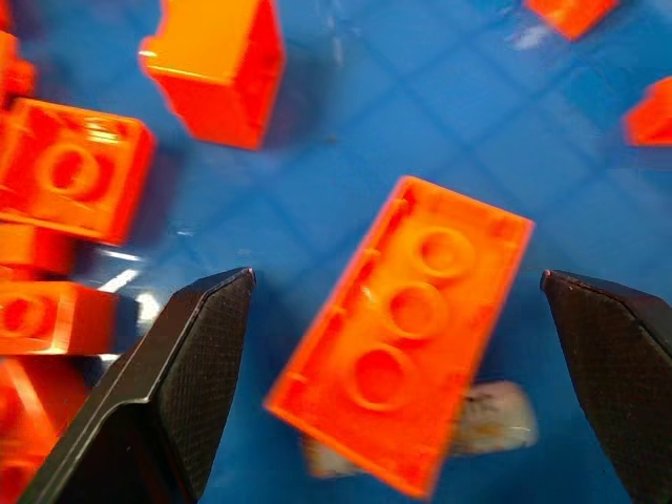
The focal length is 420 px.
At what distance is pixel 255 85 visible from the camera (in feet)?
0.361

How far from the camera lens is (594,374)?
0.081 m

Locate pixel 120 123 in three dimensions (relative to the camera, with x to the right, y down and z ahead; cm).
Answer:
(-5.5, -3.3, 10.7)

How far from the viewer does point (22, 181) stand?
0.337ft

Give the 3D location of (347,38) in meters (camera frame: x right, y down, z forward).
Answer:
(0.005, -0.069, 0.134)

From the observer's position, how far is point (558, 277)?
3.74 inches

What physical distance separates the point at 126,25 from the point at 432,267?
0.121m

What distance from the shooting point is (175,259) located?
0.366 feet

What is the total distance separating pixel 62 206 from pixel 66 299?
0.027 m

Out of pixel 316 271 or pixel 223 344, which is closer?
pixel 223 344

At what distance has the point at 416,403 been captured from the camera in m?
0.083

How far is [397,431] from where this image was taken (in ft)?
0.266

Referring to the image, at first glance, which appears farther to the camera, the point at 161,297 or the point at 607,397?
the point at 161,297

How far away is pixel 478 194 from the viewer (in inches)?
4.72

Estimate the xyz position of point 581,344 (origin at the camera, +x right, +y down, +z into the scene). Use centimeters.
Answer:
(5.3, 2.0, 8.6)

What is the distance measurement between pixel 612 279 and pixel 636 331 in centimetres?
5.1

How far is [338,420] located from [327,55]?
10.8 centimetres

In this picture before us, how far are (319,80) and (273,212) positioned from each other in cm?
4.6

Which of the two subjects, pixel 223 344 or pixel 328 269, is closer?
pixel 223 344

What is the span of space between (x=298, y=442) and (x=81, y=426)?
0.055 m

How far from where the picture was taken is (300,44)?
0.433 ft
